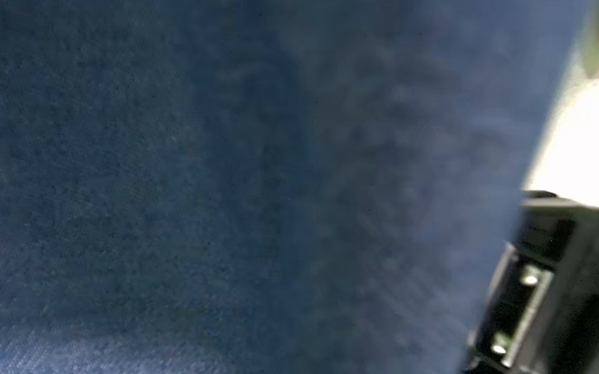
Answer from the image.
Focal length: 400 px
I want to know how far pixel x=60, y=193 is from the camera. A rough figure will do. about 92 mm
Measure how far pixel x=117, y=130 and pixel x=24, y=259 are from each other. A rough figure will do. about 34 mm
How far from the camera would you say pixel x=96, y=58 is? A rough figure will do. about 92 mm
